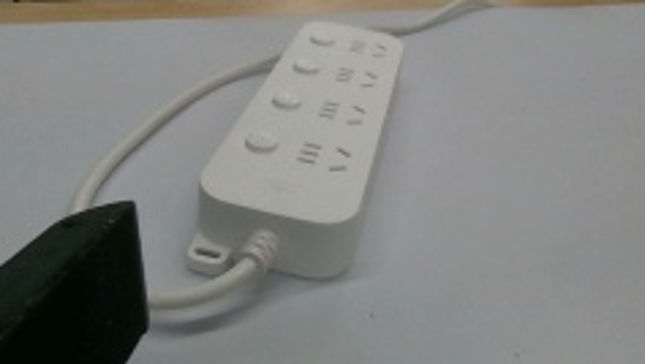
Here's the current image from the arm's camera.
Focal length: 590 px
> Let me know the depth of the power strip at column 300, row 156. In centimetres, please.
About 26.5 cm.
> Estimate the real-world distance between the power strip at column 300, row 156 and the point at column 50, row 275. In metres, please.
Somewhere around 0.194 m.
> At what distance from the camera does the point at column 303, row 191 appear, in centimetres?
Estimated at 24.5 cm.
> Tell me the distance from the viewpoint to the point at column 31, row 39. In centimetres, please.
39.5 cm from the camera.
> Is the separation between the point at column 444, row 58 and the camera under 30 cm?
no
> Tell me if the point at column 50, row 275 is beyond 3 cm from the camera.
yes
